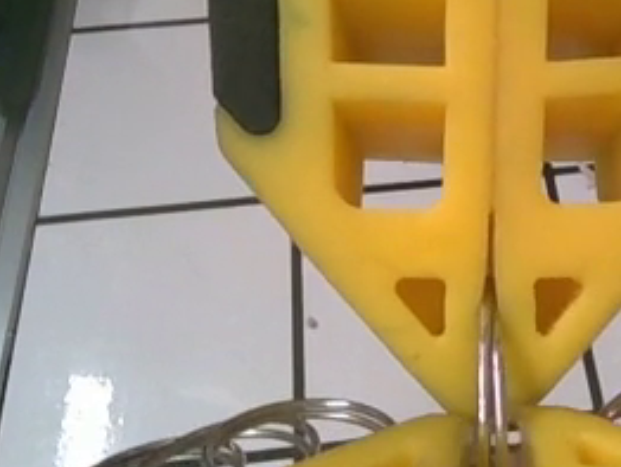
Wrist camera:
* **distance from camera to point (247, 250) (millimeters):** 362
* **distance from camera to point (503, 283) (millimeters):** 87
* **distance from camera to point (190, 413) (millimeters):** 332
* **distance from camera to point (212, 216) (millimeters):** 372
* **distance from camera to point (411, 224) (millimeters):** 86
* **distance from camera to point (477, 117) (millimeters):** 83
